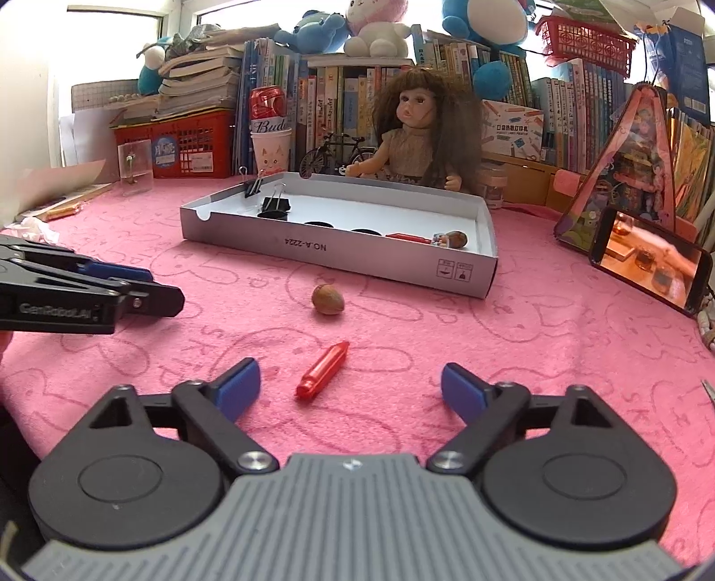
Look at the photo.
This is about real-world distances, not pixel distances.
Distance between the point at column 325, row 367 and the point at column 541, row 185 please ~54.5 centimeters
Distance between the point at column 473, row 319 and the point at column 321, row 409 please ~12.9 centimeters
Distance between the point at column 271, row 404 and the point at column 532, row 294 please ~23.0 centimeters
